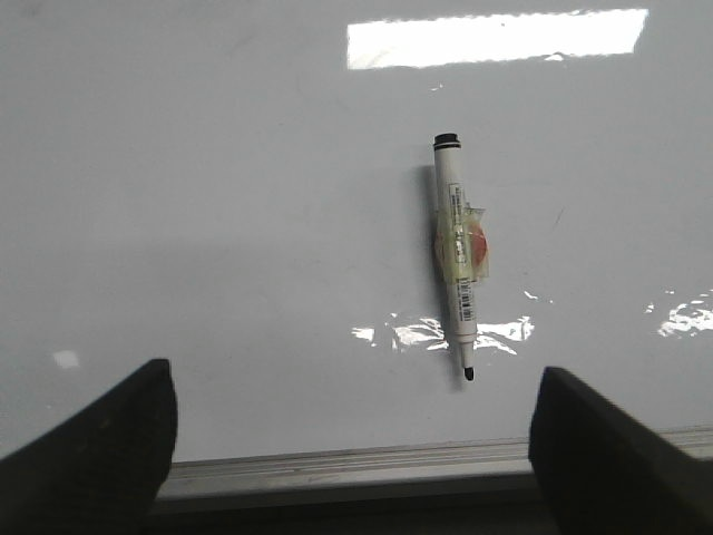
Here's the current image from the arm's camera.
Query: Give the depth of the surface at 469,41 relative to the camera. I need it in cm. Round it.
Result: 34 centimetres, roughly.
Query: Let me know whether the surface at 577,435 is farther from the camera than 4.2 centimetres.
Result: yes
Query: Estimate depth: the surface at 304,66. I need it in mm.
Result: Estimated at 332 millimetres.
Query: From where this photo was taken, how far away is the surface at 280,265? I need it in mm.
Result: It's 319 millimetres away.
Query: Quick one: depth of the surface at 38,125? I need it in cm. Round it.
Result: Around 32 centimetres.
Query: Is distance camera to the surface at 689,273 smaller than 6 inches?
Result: no
